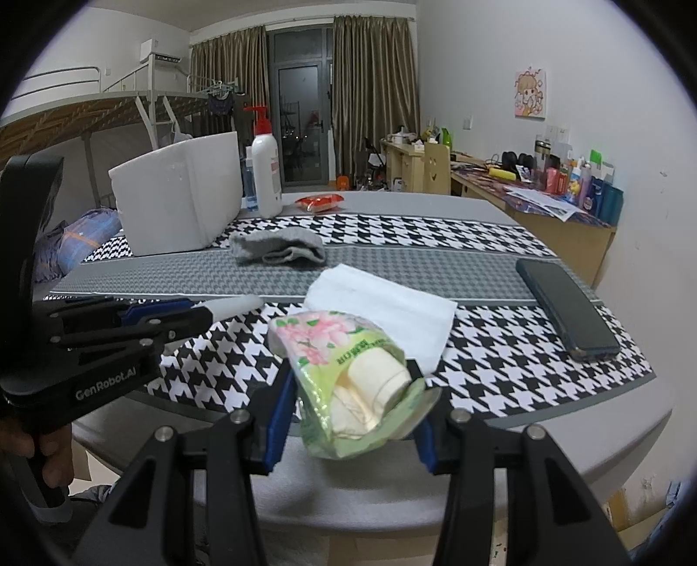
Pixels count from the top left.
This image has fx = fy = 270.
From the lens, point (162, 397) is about 14.8 cm away.
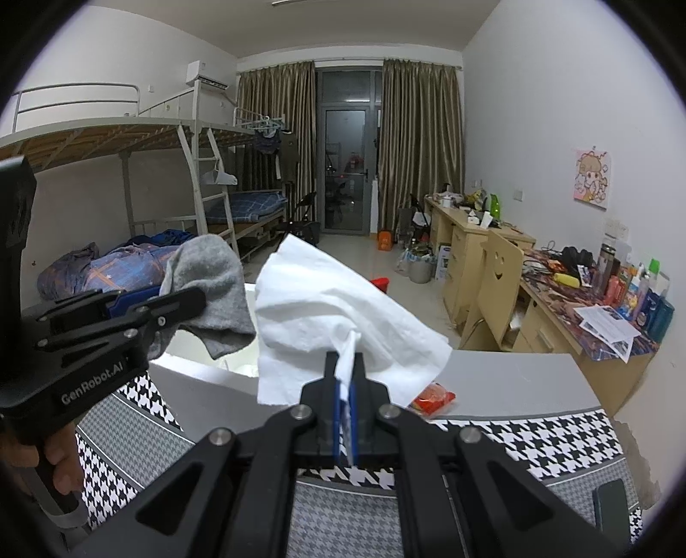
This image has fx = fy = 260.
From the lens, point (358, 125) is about 327.4 cm away.
